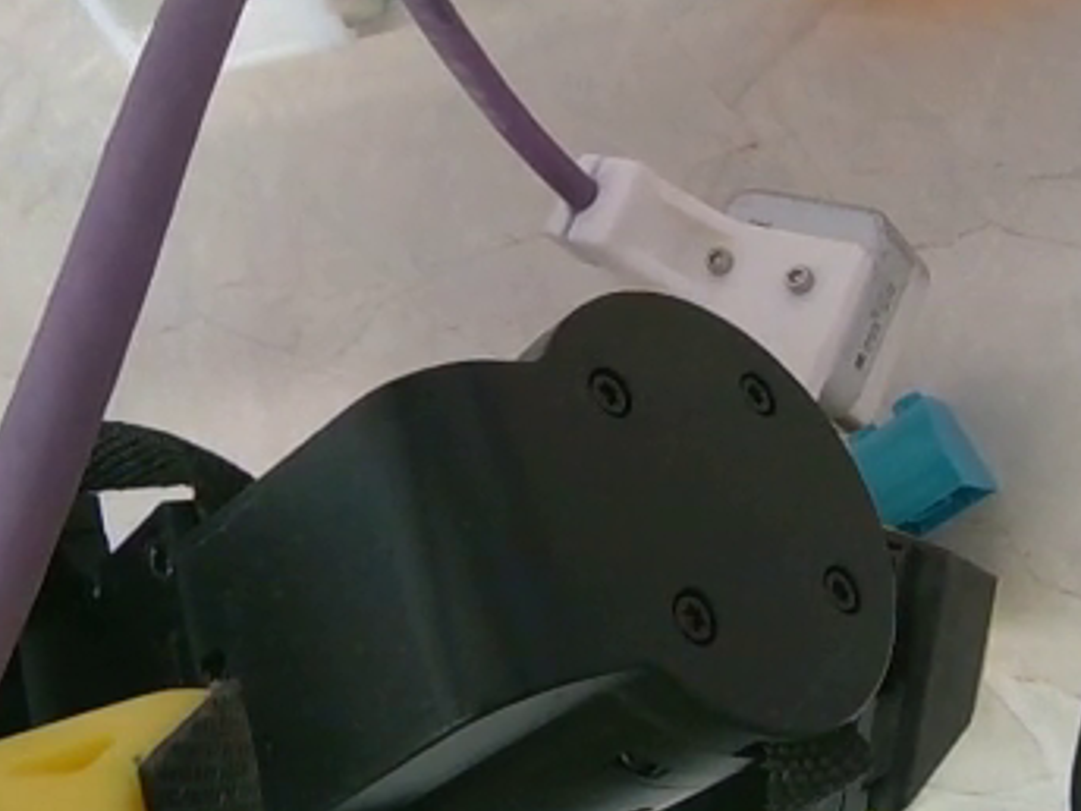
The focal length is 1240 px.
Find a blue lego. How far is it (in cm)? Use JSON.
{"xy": [925, 476], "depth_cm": 31.8}
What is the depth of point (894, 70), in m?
0.379
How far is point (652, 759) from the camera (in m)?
0.133
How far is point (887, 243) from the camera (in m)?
0.246
